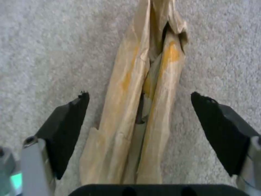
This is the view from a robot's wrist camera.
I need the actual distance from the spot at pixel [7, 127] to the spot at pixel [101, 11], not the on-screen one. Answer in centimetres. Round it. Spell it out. fifteen centimetres
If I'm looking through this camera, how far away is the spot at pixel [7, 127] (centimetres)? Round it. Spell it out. fifteen centimetres
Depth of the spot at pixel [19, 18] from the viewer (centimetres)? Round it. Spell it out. seventeen centimetres
